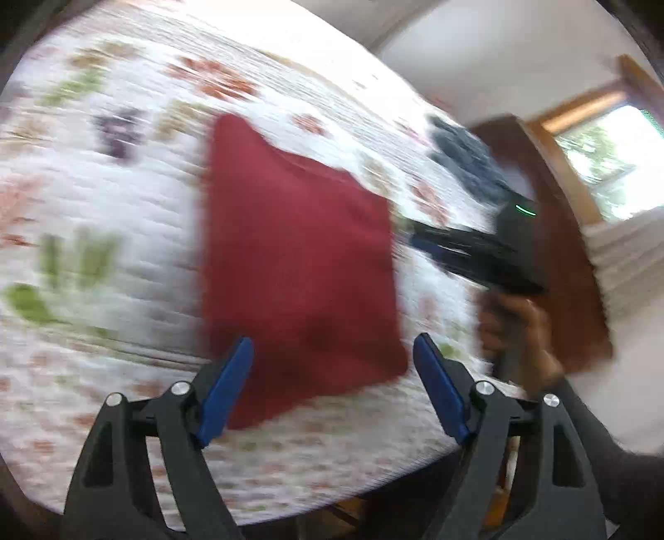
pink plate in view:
no
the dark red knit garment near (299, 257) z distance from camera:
20.6 centimeters
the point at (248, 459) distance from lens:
15.0 centimeters
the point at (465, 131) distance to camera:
103.8 centimeters
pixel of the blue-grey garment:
(465, 162)
